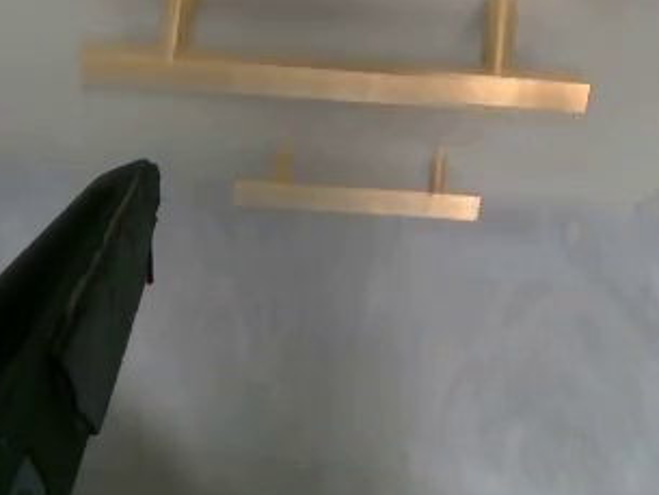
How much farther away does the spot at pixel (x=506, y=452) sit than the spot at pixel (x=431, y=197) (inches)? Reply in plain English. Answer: Subtracting the depth of the spot at pixel (x=431, y=197) from that of the spot at pixel (x=506, y=452) gives 7 inches.
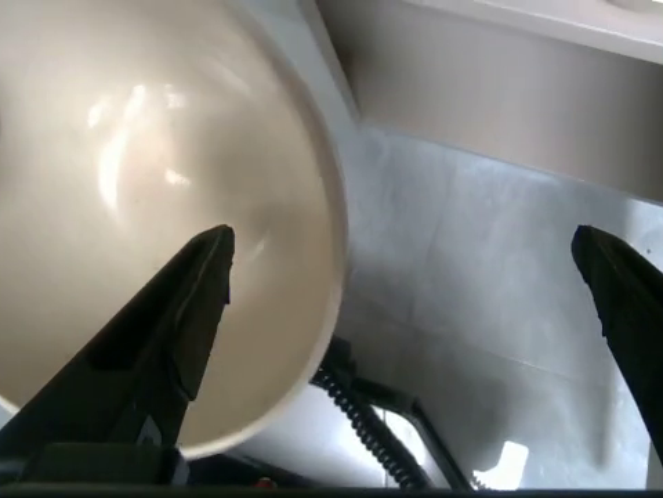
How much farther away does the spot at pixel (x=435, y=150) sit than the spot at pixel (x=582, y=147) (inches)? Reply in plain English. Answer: Subtracting the depth of the spot at pixel (x=582, y=147) from that of the spot at pixel (x=435, y=150) gives 7 inches.
